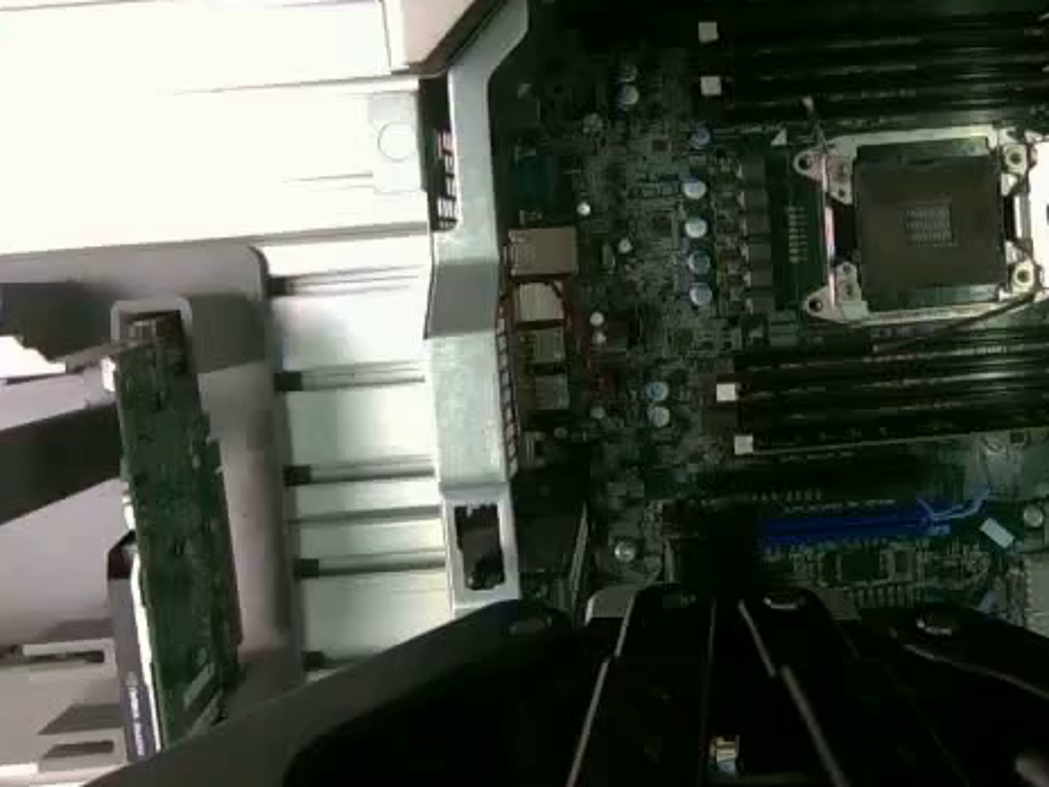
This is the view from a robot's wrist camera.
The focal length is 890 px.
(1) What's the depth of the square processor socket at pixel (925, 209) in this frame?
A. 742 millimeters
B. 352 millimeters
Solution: B. 352 millimeters
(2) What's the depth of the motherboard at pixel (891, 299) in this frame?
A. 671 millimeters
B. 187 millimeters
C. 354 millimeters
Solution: C. 354 millimeters
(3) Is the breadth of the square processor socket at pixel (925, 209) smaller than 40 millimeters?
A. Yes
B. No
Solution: B. No
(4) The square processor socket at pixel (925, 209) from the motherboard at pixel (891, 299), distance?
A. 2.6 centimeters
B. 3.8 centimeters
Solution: B. 3.8 centimeters
